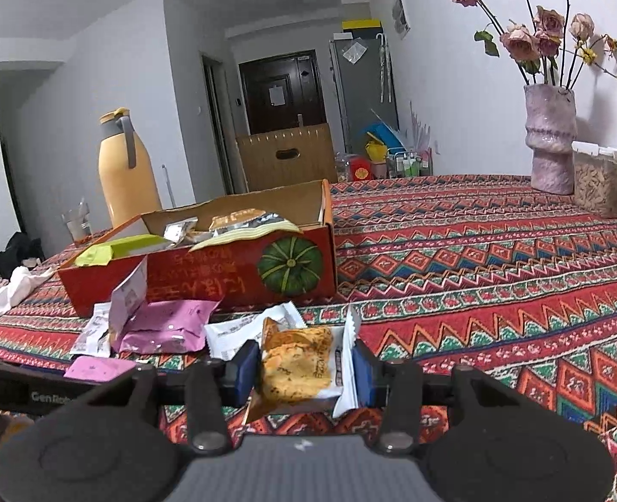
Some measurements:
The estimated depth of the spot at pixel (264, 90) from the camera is 446 centimeters.
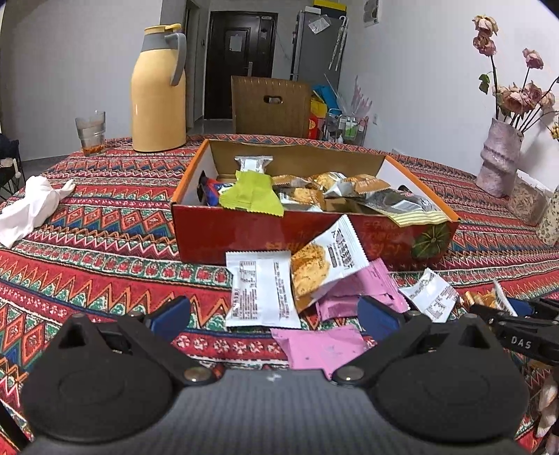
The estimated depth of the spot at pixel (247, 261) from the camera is 25 centimeters.
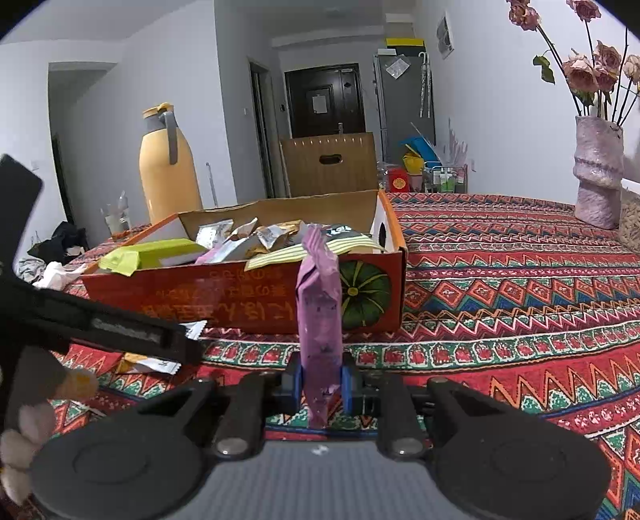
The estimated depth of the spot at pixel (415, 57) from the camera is 219 centimeters.
